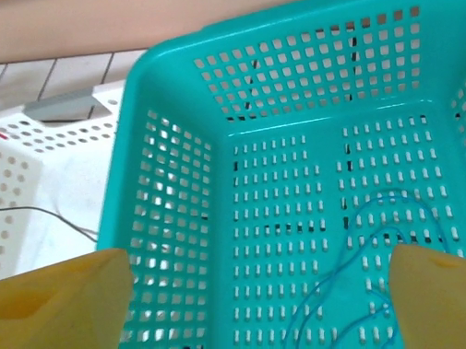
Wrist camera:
To slide the teal basket at (308,134) to the nearest side edge of the photo, which way should it move, right or left?
=> right
Sliding the teal basket at (308,134) straight sideways out of the frame, which way is the longer trip, left or right?
=> left
